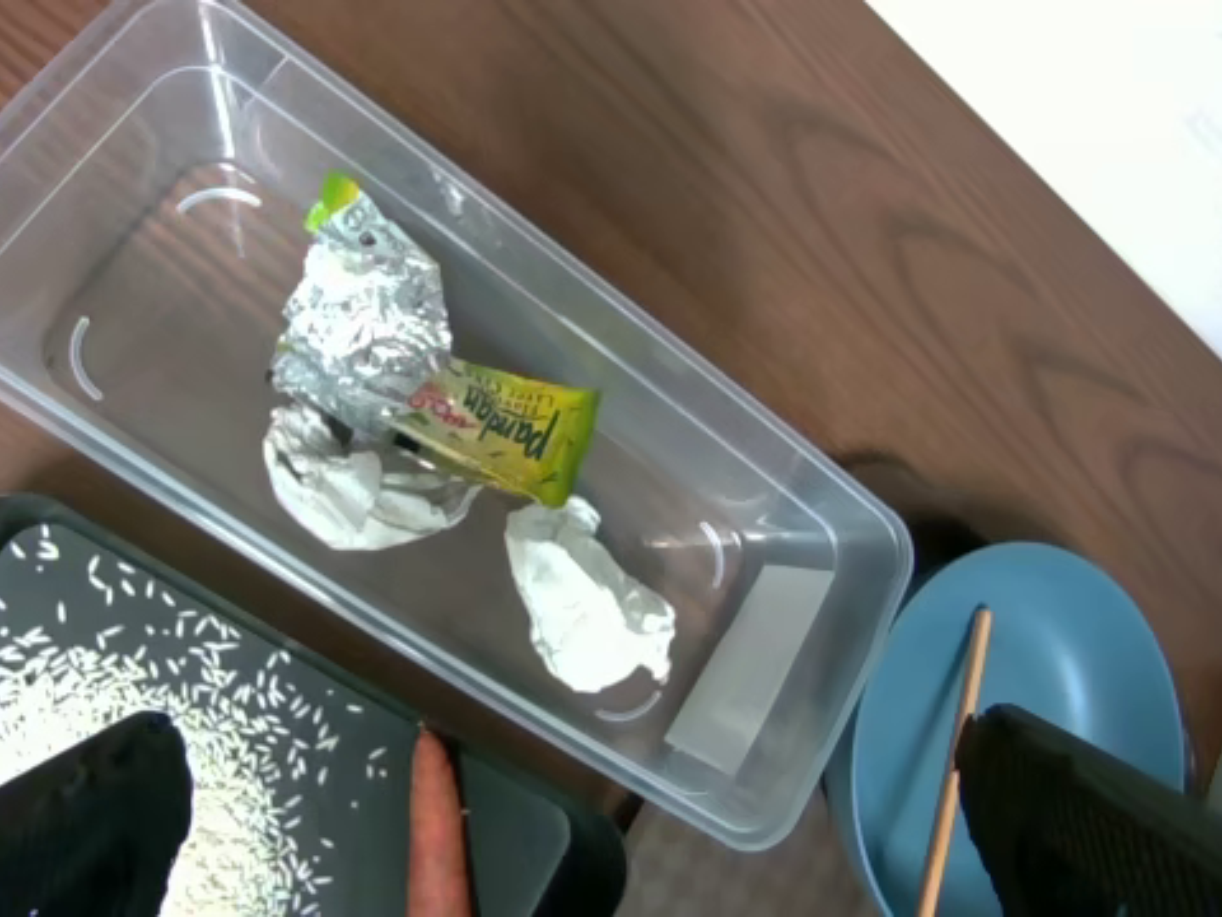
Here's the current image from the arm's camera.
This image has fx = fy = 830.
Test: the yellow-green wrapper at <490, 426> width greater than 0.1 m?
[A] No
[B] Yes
[A] No

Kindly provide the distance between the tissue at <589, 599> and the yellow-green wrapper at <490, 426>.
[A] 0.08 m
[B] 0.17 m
[A] 0.08 m

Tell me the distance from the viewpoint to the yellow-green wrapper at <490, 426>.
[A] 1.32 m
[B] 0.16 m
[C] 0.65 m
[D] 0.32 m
[D] 0.32 m

